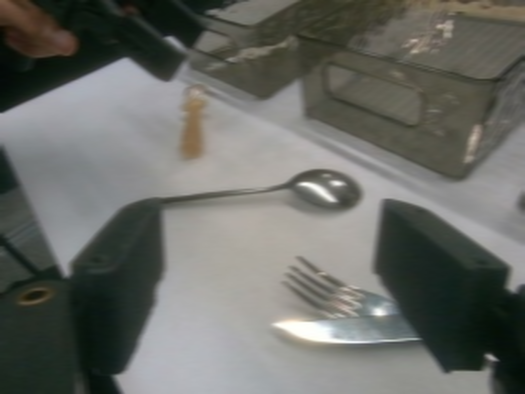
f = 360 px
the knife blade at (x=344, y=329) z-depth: 7.5 inches
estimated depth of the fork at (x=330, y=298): 8.2 inches
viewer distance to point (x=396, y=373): 6.9 inches
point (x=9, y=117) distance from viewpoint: 17.2 inches
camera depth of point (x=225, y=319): 8.2 inches
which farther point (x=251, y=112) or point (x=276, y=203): point (x=251, y=112)
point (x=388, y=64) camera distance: 9.3 inches
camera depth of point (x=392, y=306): 7.8 inches
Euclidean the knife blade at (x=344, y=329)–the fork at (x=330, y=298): 0.8 inches
